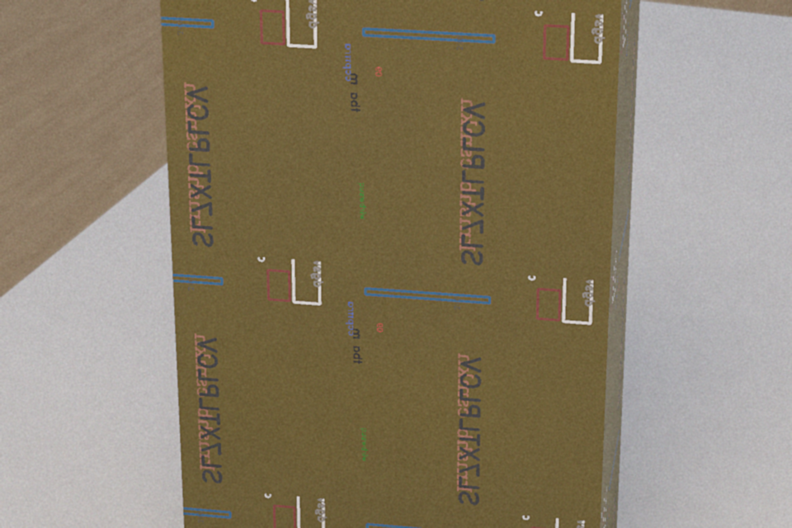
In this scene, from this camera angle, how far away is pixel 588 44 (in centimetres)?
47.2

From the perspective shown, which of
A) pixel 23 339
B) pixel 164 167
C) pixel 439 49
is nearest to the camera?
pixel 439 49

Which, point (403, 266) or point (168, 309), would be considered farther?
point (168, 309)

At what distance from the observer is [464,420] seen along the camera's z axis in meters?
0.512

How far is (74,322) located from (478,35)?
266 millimetres

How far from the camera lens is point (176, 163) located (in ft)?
1.634

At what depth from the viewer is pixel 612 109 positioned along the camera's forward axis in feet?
1.563

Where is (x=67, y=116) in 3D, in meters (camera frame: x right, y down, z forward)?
(-0.362, -0.162, 2.557)

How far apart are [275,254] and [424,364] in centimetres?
4.0

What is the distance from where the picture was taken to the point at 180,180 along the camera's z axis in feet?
1.639

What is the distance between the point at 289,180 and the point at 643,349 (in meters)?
0.221

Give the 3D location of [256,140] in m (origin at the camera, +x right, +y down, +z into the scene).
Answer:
(-0.030, -0.026, 0.493)

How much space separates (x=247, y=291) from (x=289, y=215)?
21 mm

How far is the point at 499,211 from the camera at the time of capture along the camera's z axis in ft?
1.608

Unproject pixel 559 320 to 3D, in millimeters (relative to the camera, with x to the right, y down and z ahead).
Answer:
(35, 12, 498)

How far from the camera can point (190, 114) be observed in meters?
0.493

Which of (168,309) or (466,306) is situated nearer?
(466,306)

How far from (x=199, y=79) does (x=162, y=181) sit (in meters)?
0.323

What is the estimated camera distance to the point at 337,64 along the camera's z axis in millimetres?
483

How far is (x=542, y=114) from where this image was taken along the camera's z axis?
479 millimetres

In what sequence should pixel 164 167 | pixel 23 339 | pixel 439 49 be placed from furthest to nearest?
pixel 164 167
pixel 23 339
pixel 439 49

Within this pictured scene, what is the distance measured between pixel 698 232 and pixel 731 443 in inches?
5.70
